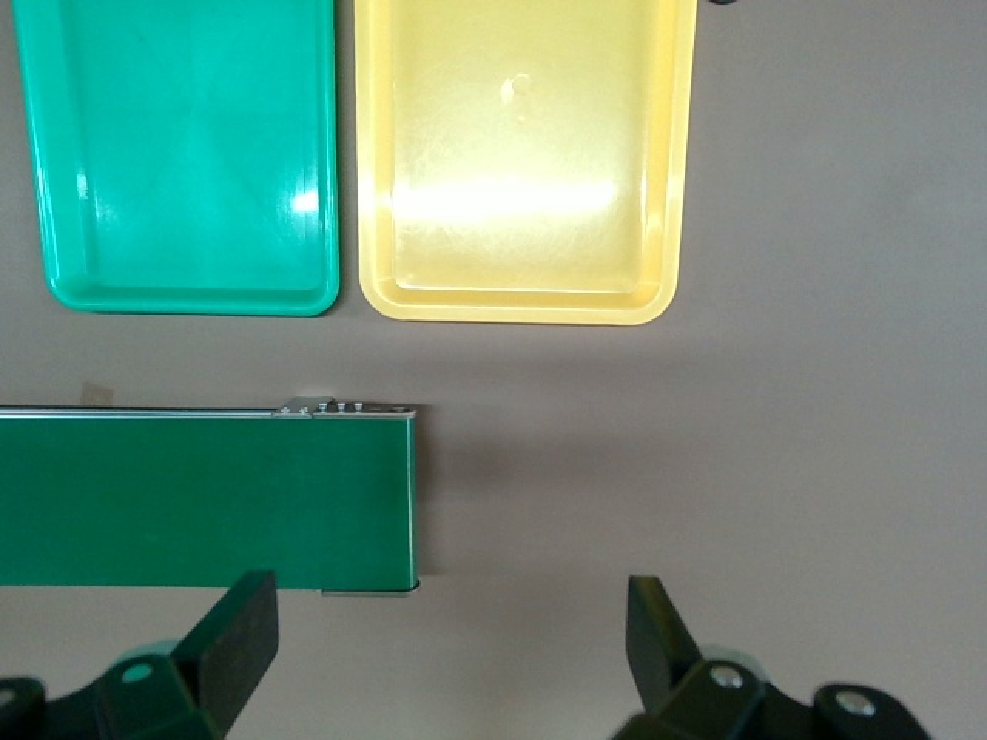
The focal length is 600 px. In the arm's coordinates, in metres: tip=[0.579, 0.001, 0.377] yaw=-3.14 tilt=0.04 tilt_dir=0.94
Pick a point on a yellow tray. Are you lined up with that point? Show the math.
Yellow tray: at (522, 124)
Where the gripper would land: (490, 377)
Error right in the image ≈ 0.029 m
Error up in the image ≈ 0.216 m
Image right, in the arm's axes = (cos(yaw), sin(yaw)) = (cos(-3.14), sin(-3.14)) = (-1.000, -0.002)
Image up, in the arm's axes = (-sin(yaw), cos(yaw)) = (0.002, -1.000)
Move = error right × image right + error up × image up = 0.029 × (-1.000, -0.002) + 0.216 × (0.002, -1.000) = (-0.029, -0.216) m
Target = tip + move = (0.579, 0.001) + (-0.029, -0.216) = (0.550, -0.215) m
Length of the move = √((-0.029)² + (-0.216)²) = 0.218 m
Lined up (within 0.02 m)? 0.218 ≥ 0.02, so no
